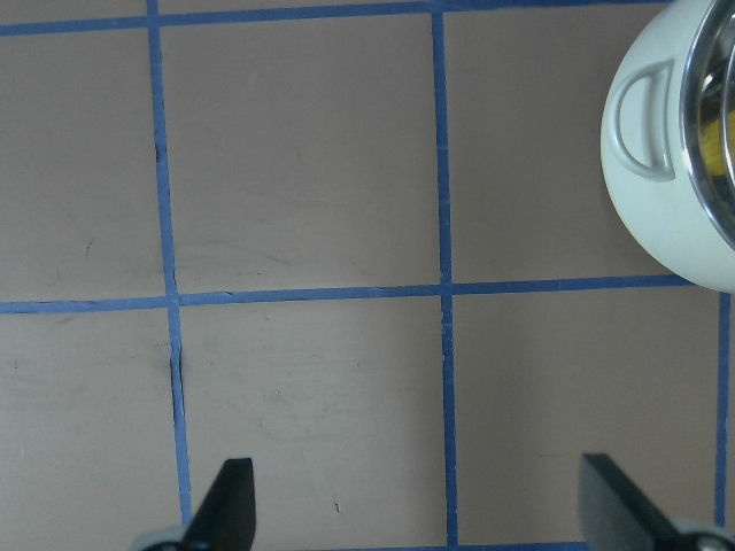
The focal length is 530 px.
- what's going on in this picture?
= a gripper is held over a flat surface marked with a blue grid, with a white pot with a clear lid at the upper right.
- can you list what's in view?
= a white pot with a see-through lid and something yellow inside, a surface with blue tape lines, and two dark gripper fingers.
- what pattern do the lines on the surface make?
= a grid of squares
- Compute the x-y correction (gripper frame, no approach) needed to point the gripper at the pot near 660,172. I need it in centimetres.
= 17.0 to the right / 10.4 up
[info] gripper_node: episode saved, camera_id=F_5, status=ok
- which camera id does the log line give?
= F_5
